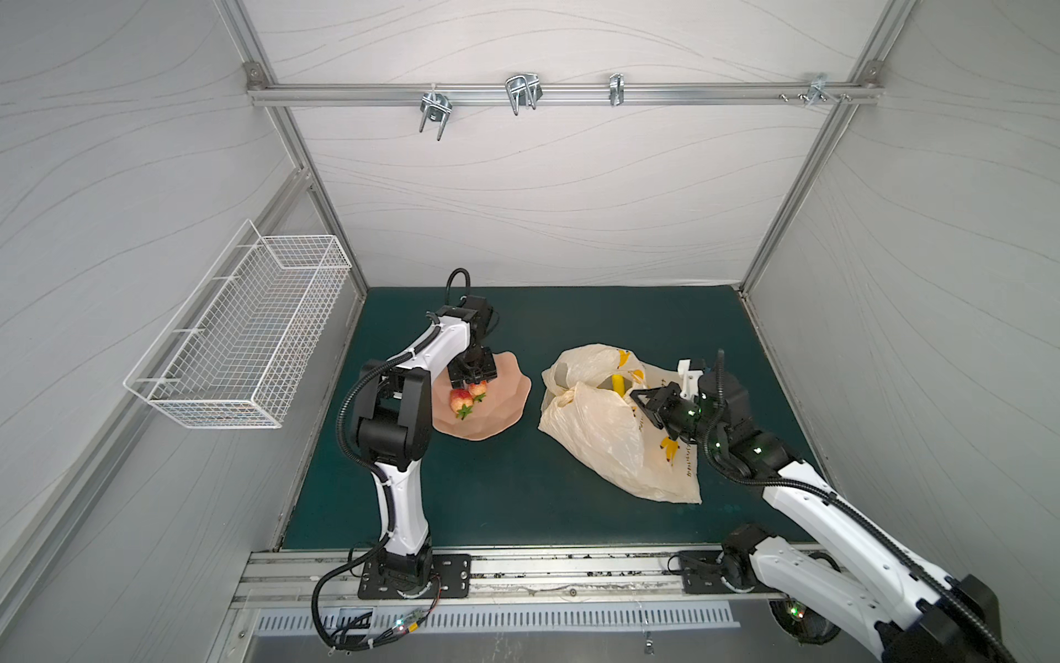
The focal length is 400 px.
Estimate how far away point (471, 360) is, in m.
0.821
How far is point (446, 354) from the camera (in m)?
0.642
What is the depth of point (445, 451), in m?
0.888
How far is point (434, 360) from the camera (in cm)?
59.4
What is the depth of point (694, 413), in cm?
66.5
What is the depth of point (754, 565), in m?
0.637
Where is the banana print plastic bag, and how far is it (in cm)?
(589, 405), 76.4 cm
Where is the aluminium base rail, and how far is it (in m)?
(636, 577), 0.764 m
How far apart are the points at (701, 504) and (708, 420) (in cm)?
32.4
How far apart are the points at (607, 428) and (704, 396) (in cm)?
22.5
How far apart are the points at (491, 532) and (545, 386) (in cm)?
34.2
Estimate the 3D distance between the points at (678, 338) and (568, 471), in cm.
49.7
